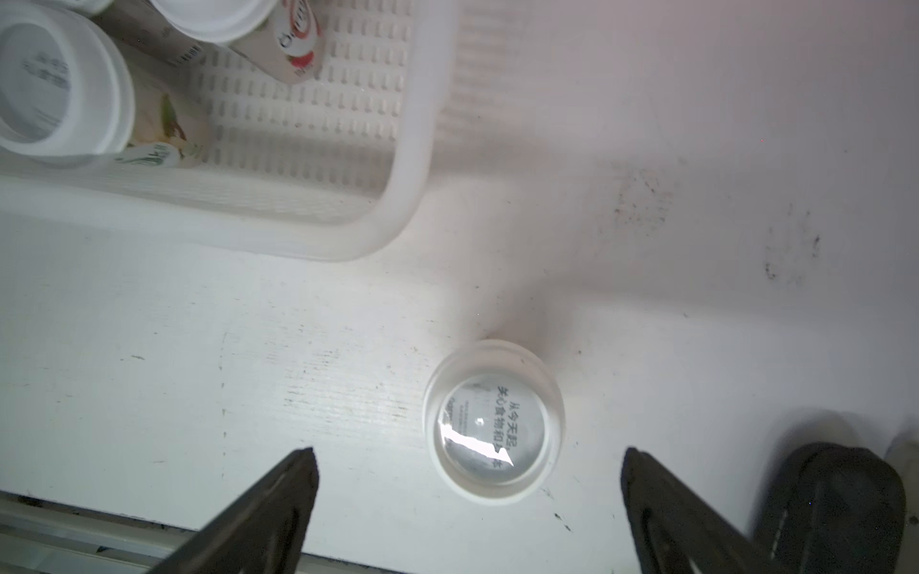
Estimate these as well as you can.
### Do you know how far the fingertips are from the white perforated basket at 412,188?
0.090 m

